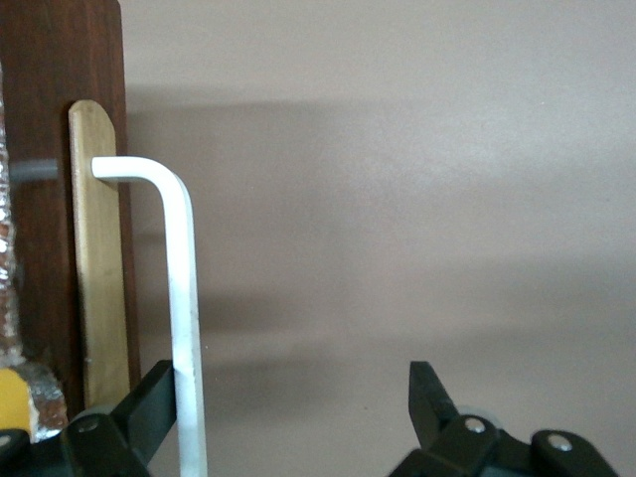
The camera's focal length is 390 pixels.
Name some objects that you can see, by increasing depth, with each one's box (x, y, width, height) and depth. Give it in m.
1. dark brown wooden board: [0, 0, 139, 417], 0.128 m
2. white metal handle: [91, 156, 117, 321], 0.135 m
3. light wooden strip: [69, 100, 60, 307], 0.141 m

